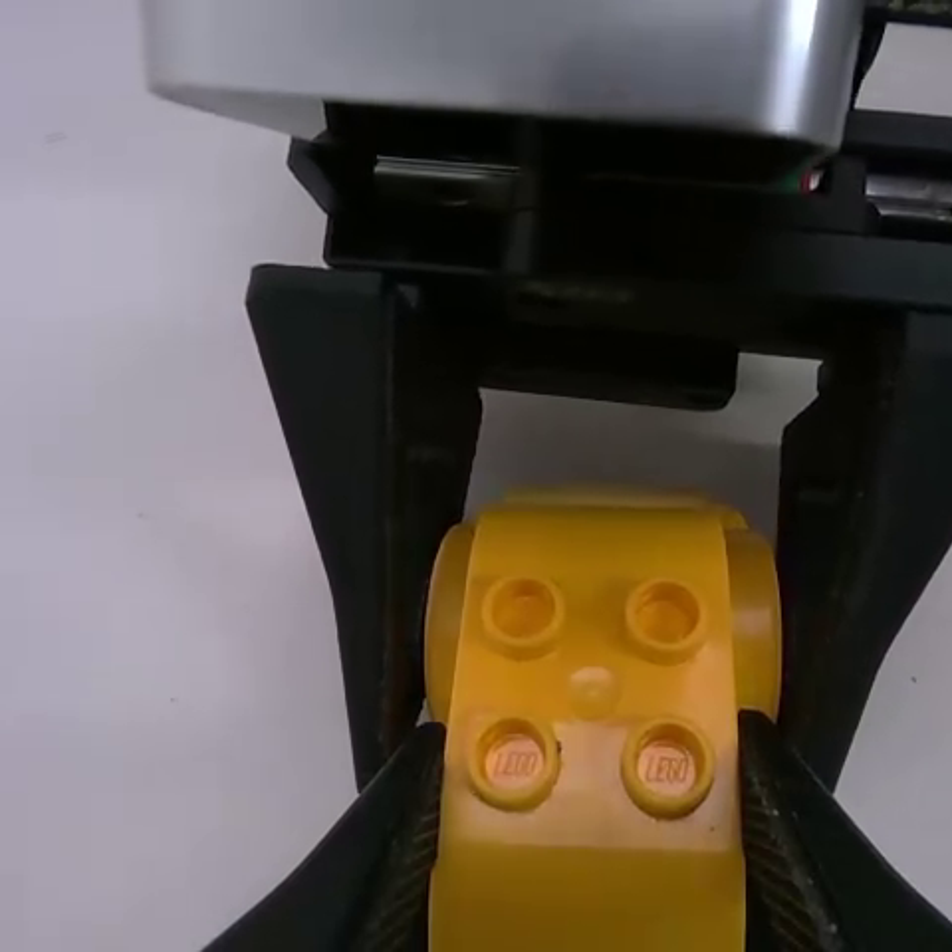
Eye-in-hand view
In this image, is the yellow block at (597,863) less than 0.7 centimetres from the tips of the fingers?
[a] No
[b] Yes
a
